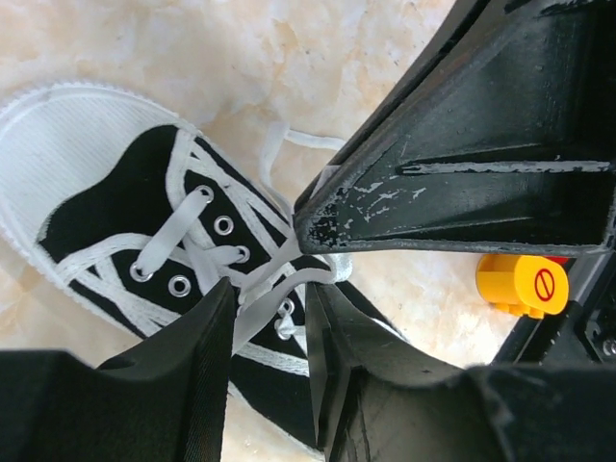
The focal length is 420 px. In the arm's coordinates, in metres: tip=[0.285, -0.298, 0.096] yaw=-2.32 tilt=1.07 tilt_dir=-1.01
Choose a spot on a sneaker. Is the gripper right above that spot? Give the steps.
Sneaker: pixel (115, 197)
Going straight down, the gripper lands at: (256, 285)
Offset right in the picture ≈ -0.053 m
Offset up in the picture ≈ 0.034 m
Picture right, in the arm's axes = (cos(yaw), sin(yaw)) = (cos(-2.32), sin(-2.32)) = (-0.681, -0.732)
Picture up, in the arm's axes = (-sin(yaw), cos(yaw)) = (0.732, -0.681)
Move = offset right × picture right + offset up × picture up = -0.053 × (-0.681, -0.732) + 0.034 × (0.732, -0.681) = (0.061, 0.016) m
New position = tip + move = (0.285, -0.298) + (0.061, 0.016) = (0.346, -0.282) m
Length of the move = √(0.061² + 0.016²) = 0.063 m
Lined up (within 0.02 m)? 0.063 ≥ 0.02, so no
